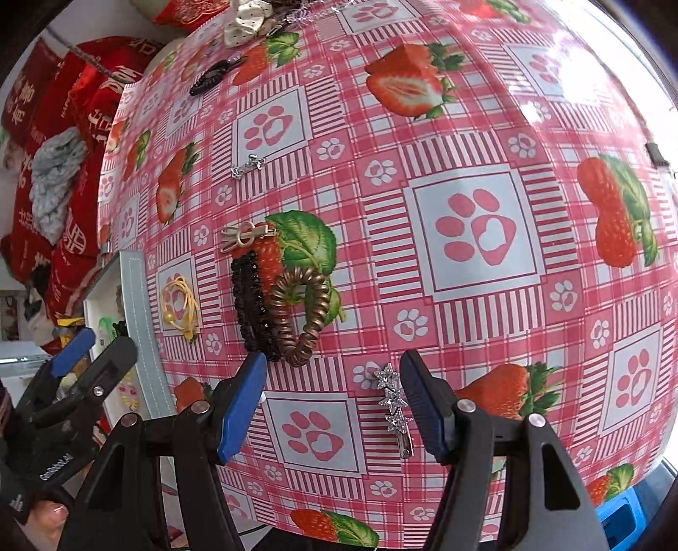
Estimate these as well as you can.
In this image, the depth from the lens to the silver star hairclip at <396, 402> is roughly fourteen centimetres.
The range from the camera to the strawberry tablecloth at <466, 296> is thirteen centimetres.
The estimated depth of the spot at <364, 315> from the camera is fifteen centimetres.
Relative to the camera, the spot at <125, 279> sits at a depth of twenty-two centimetres.
